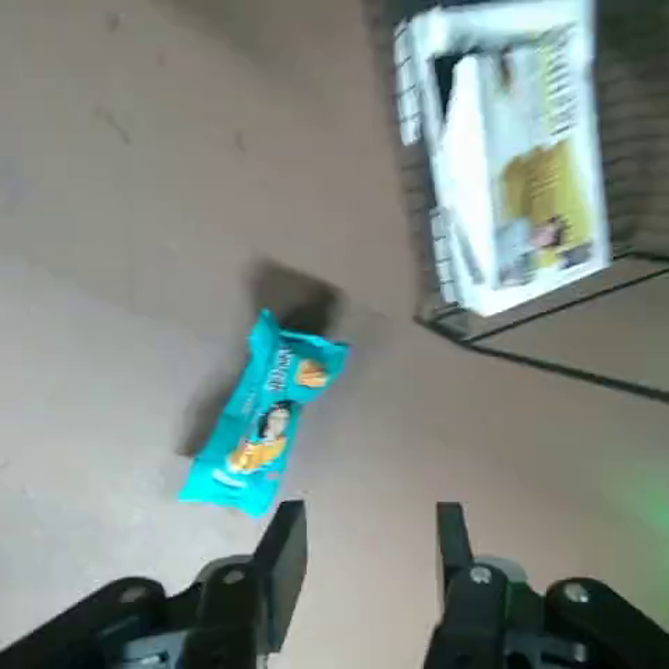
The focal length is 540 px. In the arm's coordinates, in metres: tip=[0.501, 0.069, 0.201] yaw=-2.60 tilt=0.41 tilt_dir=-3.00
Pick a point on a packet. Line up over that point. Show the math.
Packet: pixel (264, 417)
Going straight down, the gripper lands at: (286, 372)
Error right in the picture ≈ -0.013 m
Error up in the picture ≈ -0.024 m
Picture right, in the arm's axes = (cos(yaw), sin(yaw)) = (cos(-2.60), sin(-2.60)) = (-0.857, -0.516)
Picture up, in the arm's axes = (-sin(yaw), cos(yaw)) = (0.516, -0.857)
Move = error right * picture right + error up * picture up = -0.013 * (-0.857, -0.516) + (-0.024) * (0.516, -0.857) = (-0.001, 0.027) m
Target = tip + move = (0.501, 0.069) + (-0.001, 0.027) = (0.500, 0.096) m
Distance to move = sqrt((-0.001)^2 + 0.027^2) = 0.027 m
Lined up to begin with (within 0.02 m)? 0.027 >= 0.02, so no
